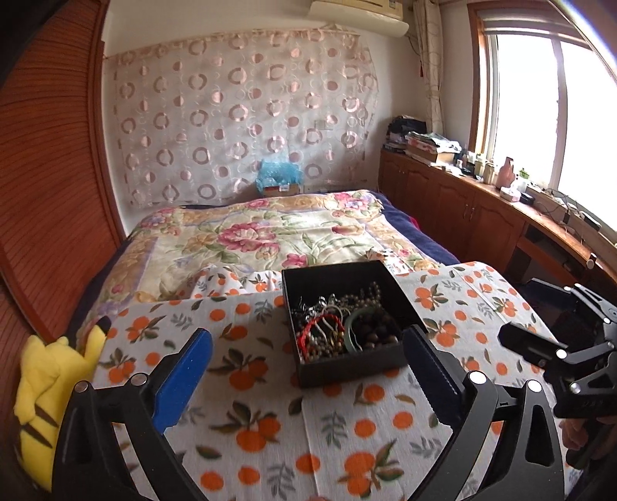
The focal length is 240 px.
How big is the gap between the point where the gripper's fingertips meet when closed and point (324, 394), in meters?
0.125

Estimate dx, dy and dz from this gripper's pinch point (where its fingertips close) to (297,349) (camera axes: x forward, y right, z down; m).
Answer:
(0.062, -0.009, 0.039)

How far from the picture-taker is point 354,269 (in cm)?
29.4

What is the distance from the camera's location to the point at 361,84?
1600 mm

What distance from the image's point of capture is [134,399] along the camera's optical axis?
0.051 metres

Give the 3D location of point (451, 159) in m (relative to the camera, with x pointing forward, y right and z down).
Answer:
(1.455, 1.096, -0.786)

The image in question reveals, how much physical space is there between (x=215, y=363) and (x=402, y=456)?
0.702ft

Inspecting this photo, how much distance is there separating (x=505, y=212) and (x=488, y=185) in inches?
14.45

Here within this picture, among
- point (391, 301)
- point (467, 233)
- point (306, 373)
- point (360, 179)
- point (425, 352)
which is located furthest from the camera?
point (360, 179)

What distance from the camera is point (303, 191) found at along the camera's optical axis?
1.982m

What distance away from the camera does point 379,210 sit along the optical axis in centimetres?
128.7

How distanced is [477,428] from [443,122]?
2303mm

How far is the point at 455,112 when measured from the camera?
1.422 metres

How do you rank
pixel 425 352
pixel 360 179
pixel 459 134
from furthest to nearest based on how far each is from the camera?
pixel 360 179
pixel 459 134
pixel 425 352

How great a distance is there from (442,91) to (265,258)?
6.886 feet

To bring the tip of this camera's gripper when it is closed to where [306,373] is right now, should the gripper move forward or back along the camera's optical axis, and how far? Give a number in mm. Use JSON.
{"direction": "forward", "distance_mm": 57}

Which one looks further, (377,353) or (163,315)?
(163,315)

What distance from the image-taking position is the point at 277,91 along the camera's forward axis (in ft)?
5.002

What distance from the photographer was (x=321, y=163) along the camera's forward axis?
1.953 metres

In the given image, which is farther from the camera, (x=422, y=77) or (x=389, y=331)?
(x=422, y=77)

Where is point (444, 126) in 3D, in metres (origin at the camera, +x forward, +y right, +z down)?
(1.598, 1.205, -1.204)

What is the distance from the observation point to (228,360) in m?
0.235

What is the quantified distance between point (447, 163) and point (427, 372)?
1.874 meters

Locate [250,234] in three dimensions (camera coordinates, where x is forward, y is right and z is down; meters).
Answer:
(1.055, -0.263, -0.126)

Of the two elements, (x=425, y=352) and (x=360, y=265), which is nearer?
(x=425, y=352)

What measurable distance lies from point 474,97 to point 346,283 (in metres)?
2.027

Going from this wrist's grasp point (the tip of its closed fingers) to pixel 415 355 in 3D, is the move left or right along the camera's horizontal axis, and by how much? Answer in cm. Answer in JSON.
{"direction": "right", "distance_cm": 5.0}
